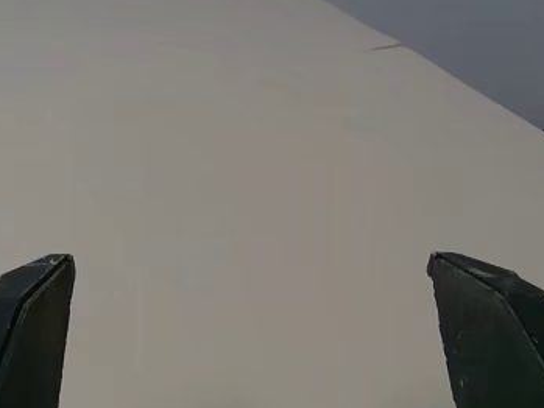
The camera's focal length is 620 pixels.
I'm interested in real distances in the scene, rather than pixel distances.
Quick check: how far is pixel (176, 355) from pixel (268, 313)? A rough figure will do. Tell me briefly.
The 3D distance between pixel (176, 355) and pixel (268, 313) comes to 35 millimetres.
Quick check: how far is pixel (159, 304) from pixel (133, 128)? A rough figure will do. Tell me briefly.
The 3D distance between pixel (159, 304) and pixel (133, 128) comes to 155 millimetres.
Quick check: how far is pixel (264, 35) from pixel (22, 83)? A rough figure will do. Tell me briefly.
The 3D distance between pixel (264, 35) and pixel (22, 83) comes to 184 millimetres.
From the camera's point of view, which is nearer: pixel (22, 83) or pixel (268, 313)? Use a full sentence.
In this photo, of pixel (22, 83) and pixel (268, 313), the one closer to the camera is pixel (268, 313).
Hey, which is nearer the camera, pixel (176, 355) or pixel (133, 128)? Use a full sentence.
Between pixel (176, 355) and pixel (133, 128), the one closer to the camera is pixel (176, 355).
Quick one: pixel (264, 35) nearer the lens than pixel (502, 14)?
Yes
